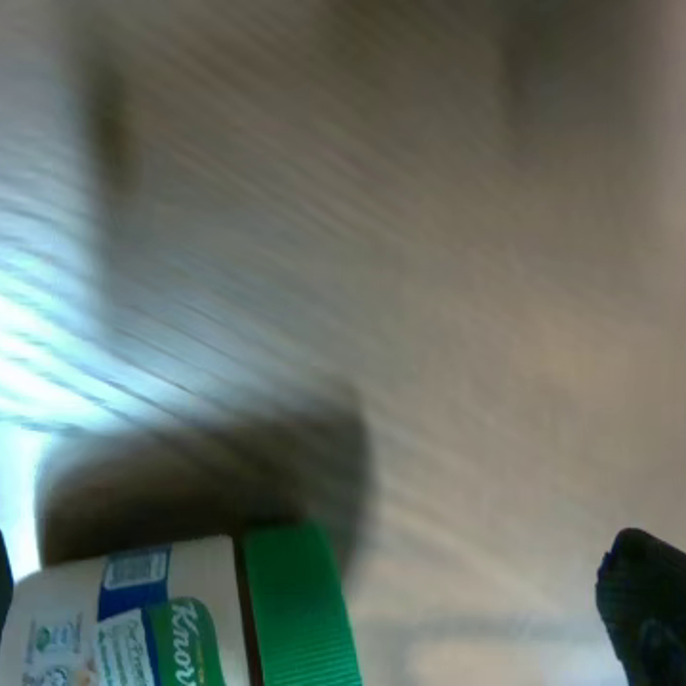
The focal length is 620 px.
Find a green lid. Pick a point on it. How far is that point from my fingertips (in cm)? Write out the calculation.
Where the fingertips would meet: pixel (294, 563), depth: about 9.5 cm
Green lid: pixel (302, 622), depth: about 14.3 cm
Forward = object depth - fingertip depth = 14.3 - 9.5 = 4.8 cm
Right of the fingertips: about 0.1 cm
Down from the fingertips: about 3.1 cm
Distance = sqrt(forward^2 + right^2 + down^2) = sqrt(4.8^2 + 0.1^2 + 3.1^2) = 5.7 cm
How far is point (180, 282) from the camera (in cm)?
16.3
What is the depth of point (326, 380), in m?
0.180
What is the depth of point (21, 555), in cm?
18.2
